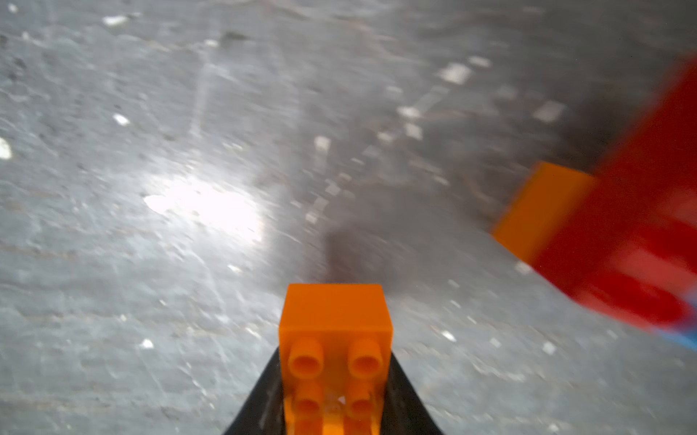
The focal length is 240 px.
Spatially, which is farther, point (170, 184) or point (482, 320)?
point (482, 320)

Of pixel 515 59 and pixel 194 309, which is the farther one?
pixel 194 309

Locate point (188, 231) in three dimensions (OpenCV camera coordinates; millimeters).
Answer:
(-58, 5, 96)

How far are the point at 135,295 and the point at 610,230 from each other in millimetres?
171

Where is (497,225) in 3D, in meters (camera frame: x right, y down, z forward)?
(0.068, 0.003, 0.102)

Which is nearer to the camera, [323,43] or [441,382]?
[323,43]

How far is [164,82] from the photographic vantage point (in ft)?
0.250

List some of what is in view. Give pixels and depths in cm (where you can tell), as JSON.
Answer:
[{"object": "red brick", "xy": [640, 225]}, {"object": "small orange brick", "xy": [336, 319], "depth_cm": 7.1}]

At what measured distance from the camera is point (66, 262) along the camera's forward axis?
99mm

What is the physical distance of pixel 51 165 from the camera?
84mm

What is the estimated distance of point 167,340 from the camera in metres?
0.118

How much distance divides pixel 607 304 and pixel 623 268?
1.2 cm

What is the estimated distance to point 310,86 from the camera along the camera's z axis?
0.079m

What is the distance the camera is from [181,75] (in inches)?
2.99

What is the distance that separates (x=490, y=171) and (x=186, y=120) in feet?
0.362

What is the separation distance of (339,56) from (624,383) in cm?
23.7

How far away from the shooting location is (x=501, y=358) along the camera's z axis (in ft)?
0.443

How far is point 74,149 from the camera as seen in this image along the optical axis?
8.3 centimetres
